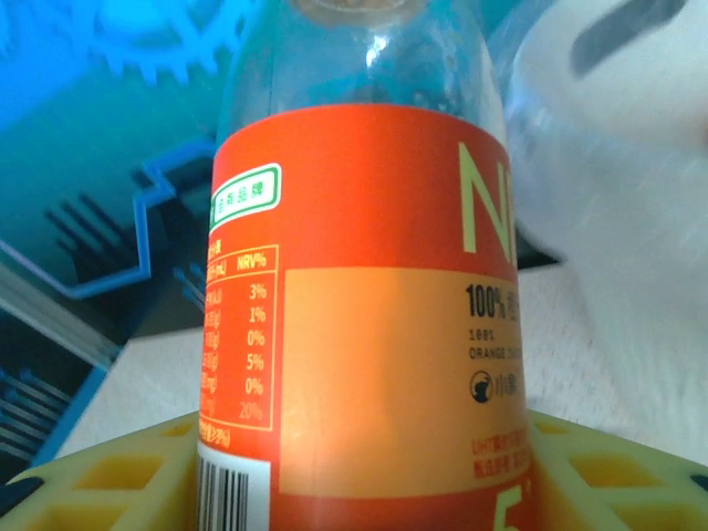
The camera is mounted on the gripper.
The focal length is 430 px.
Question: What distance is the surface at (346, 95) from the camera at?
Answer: ~6.6 cm

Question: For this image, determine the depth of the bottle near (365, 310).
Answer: ~5.9 cm

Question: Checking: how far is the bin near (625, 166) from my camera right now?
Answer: ~14.7 cm

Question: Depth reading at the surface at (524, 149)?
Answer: ~19.2 cm

